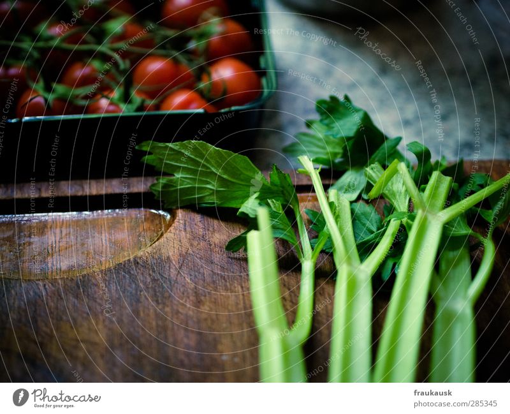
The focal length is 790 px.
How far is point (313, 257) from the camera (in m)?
0.401
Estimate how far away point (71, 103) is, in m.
0.461
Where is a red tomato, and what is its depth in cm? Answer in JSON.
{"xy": [231, 83], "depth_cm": 47.0}
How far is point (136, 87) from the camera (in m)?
0.467
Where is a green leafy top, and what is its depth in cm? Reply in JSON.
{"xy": [206, 175], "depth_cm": 41.7}
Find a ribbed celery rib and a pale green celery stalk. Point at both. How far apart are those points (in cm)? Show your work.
Ribbed celery rib: at (412, 288), depth: about 38.1 cm
Pale green celery stalk: at (349, 287), depth: about 38.3 cm
Difference in the image plane: about 3.0 cm
Depth difference = 38.3 - 38.1 = 0.2 cm
Distance = sqrt(difference in the image plane^2 + depth difference^2) = sqrt(3.0^2 + 0.2^2) = 3.0 cm
